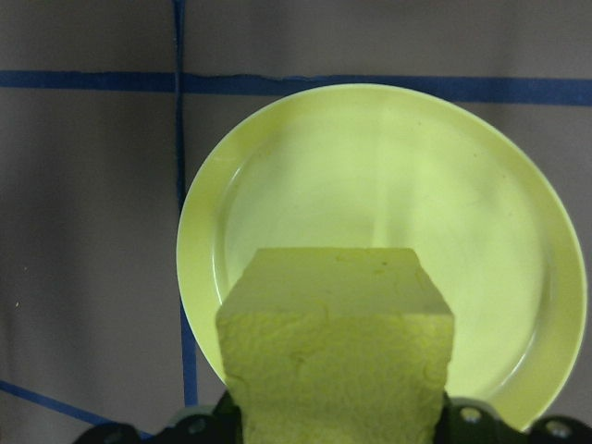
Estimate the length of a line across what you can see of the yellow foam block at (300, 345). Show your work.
Physical span ≈ 6.1 cm
Edges: (219, 345), (452, 345)
Span in the image = 452 - 219 = 233 px
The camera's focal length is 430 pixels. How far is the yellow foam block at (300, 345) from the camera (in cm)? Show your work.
Depth = focal length × physical span / span in the image = 430 × 6.1 / 233 = 11.3 cm
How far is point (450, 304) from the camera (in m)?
0.202
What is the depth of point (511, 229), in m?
0.185
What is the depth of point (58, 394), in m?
0.332
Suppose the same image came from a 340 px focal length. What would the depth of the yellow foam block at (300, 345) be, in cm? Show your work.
Depth = focal length × physical span / span in the image = 340 × 6.1 / 233 = 8.9 cm
